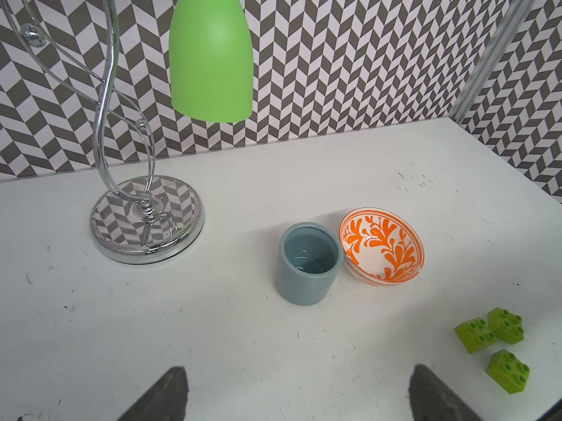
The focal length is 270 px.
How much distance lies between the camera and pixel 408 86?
2.186 ft

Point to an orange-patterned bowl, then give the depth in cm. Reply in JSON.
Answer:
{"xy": [380, 245], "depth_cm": 39.2}

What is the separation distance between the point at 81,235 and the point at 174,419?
0.380 m

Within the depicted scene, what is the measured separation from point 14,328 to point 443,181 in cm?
71.0

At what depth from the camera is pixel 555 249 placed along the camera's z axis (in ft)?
1.526

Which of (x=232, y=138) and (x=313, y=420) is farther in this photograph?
(x=232, y=138)

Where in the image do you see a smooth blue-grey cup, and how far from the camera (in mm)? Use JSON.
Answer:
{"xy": [309, 262], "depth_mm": 361}

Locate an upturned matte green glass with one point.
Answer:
[210, 49]

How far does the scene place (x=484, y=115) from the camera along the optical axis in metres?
0.749

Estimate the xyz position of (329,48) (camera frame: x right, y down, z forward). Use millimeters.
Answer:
(95, -288, 517)

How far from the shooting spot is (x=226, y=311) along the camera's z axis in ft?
1.061

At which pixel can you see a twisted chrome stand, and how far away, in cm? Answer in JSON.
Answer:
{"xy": [146, 221], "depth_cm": 37.2}

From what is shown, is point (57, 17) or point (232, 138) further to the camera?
point (232, 138)

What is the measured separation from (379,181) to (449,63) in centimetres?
39.3

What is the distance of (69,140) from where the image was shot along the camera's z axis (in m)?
0.430

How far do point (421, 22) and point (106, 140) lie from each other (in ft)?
2.128

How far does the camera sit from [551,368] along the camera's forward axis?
0.321 m

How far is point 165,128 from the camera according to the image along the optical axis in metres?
0.482

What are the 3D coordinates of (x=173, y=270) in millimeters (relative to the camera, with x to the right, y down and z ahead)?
(-141, 77, 351)

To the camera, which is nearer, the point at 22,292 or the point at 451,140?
the point at 22,292

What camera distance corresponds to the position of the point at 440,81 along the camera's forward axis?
0.701 meters
